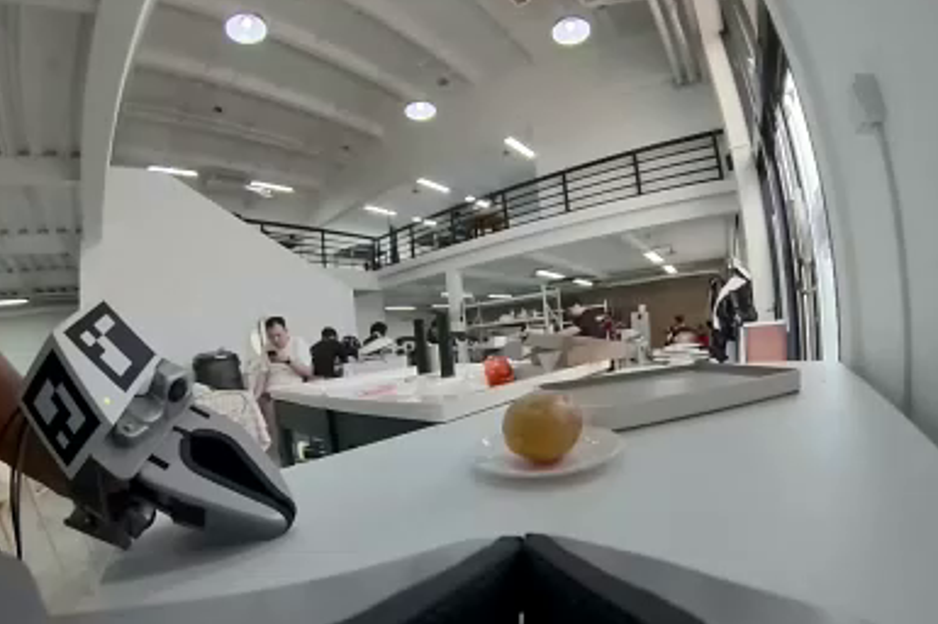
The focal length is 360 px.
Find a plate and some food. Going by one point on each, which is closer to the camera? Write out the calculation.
Plate: pixel (598, 444), depth ≈ 35.6 cm
Food: pixel (544, 422), depth ≈ 31.8 cm
Comparison: 31.8 < 35.6
Closer: food
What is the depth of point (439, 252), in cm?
678.3
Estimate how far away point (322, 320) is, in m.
5.299
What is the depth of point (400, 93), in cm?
522.1
